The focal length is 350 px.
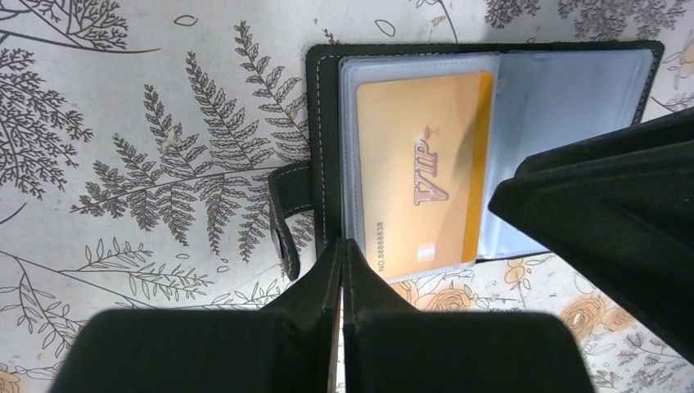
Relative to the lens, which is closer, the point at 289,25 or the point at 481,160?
the point at 289,25

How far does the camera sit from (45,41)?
104 mm

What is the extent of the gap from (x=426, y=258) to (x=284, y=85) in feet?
0.314

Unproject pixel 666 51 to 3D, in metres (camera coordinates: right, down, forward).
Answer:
(0.147, -0.069, 0.161)

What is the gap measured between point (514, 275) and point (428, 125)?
0.114 meters

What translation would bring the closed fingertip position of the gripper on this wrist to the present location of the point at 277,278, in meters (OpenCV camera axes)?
(-0.030, 0.017, 0.010)

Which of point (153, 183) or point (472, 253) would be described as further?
point (472, 253)

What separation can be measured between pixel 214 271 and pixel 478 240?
11.9 centimetres

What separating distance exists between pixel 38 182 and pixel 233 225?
66 mm

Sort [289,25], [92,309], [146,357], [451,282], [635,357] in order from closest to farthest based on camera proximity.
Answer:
[146,357] < [289,25] < [92,309] < [451,282] < [635,357]

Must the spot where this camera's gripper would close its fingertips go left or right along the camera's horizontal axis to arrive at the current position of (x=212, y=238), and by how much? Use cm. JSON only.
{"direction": "left", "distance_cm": 5.3}

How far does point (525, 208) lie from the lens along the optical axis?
0.384 ft

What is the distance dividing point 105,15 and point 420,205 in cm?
12.6

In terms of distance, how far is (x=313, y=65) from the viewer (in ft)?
0.405

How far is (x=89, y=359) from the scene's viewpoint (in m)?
0.031

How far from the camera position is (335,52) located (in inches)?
4.88

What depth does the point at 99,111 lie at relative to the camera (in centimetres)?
11.5

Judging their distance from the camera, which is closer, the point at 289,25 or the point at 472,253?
the point at 289,25

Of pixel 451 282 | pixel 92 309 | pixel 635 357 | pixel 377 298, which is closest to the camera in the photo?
pixel 377 298

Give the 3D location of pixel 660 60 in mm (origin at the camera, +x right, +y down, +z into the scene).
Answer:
(142, -64, 159)

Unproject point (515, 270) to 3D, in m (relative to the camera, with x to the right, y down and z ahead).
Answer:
(0.093, 0.039, 0.196)

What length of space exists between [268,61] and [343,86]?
0.089 feet

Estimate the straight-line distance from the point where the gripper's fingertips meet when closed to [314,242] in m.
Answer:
0.015

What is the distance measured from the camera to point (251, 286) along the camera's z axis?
15.7 centimetres

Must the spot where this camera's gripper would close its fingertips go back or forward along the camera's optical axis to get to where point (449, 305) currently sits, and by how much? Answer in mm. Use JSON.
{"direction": "forward", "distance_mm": 45}

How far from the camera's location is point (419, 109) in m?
0.131

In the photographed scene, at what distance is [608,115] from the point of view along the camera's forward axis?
0.155 metres
